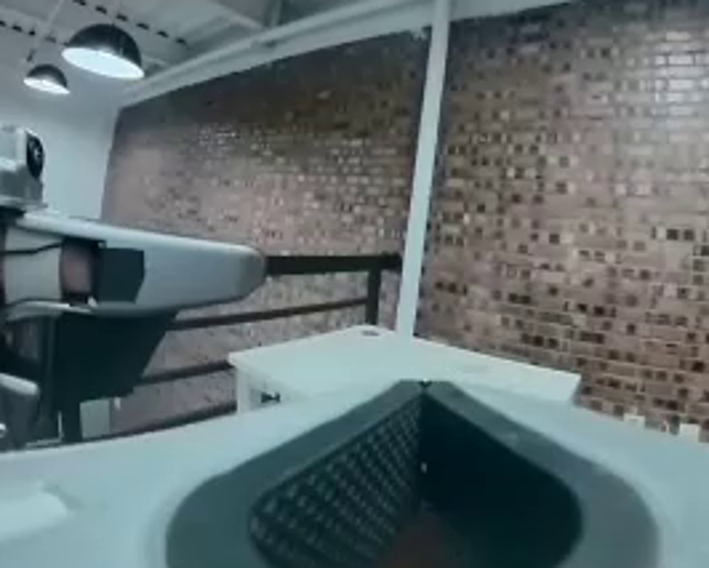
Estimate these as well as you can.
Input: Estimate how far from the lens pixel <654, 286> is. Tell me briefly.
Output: It's 4.7 feet away.
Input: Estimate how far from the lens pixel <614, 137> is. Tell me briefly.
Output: It's 4.8 feet away.
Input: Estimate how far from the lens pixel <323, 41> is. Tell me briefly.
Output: It's 8.5 feet away.
